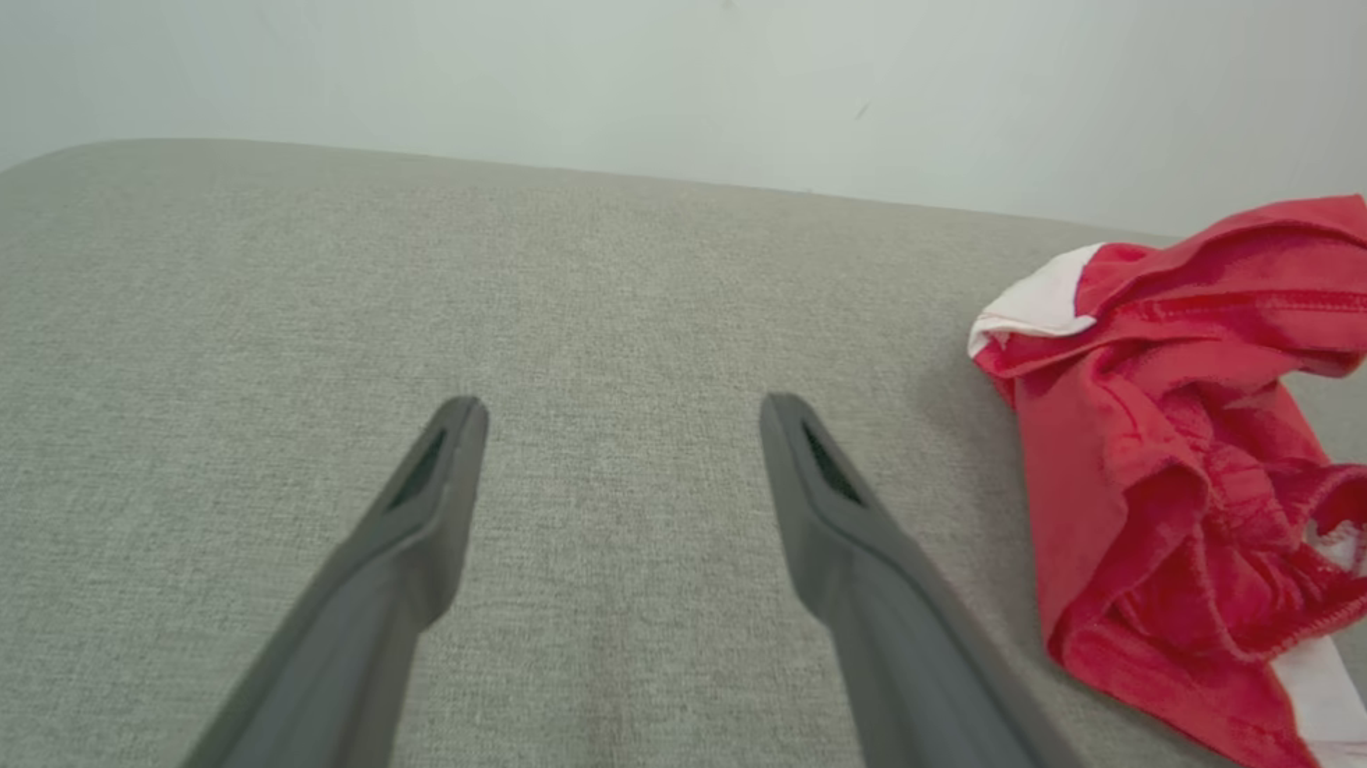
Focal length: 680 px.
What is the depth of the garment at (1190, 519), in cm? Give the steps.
Actual size ≈ 14.1 cm
Opposite edges: (1173, 724), (1216, 225)
Size in pixels = √((1216 - 1173)² + (724 - 225)²) = 501 px
Distance from the camera = focal length · actual size / size in pixels = 680 · 14.1 / 501 = 19.1 cm
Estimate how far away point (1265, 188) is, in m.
0.746
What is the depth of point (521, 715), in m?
0.159
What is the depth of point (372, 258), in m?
0.302
